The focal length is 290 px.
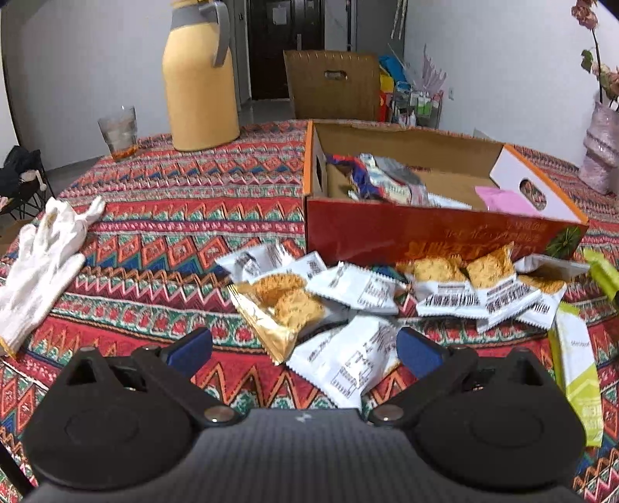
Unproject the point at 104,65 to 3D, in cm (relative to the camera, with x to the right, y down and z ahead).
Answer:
(-199.0, -191.5, 185.7)

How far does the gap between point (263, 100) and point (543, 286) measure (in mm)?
4788

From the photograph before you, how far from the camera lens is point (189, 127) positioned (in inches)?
18.22

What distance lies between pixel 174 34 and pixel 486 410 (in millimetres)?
598

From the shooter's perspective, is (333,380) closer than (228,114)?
Yes

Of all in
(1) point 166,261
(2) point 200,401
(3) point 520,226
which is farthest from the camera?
(1) point 166,261

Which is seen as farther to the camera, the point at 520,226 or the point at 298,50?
the point at 298,50

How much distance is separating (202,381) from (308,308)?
89 mm

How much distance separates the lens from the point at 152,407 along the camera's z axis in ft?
0.181

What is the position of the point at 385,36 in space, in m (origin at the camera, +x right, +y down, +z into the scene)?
(0.802, -2.212, 2.162)

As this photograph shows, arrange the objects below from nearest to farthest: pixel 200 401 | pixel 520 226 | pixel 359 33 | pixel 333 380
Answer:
pixel 200 401 → pixel 333 380 → pixel 520 226 → pixel 359 33

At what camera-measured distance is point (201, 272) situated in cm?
25.2

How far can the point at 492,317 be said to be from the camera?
7.62 inches

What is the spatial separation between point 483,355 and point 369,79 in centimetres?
114.6

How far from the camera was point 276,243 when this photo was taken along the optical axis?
0.245 meters

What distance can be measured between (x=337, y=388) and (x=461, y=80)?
6.327 feet

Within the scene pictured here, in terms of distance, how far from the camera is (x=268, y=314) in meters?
0.189

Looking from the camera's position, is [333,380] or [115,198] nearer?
[333,380]

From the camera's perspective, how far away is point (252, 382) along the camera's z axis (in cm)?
17.6

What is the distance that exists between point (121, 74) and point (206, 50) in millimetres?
2694

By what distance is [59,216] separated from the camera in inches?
10.90

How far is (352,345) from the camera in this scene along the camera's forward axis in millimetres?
169

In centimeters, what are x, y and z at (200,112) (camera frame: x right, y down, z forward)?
(-18.8, -26.3, 44.8)
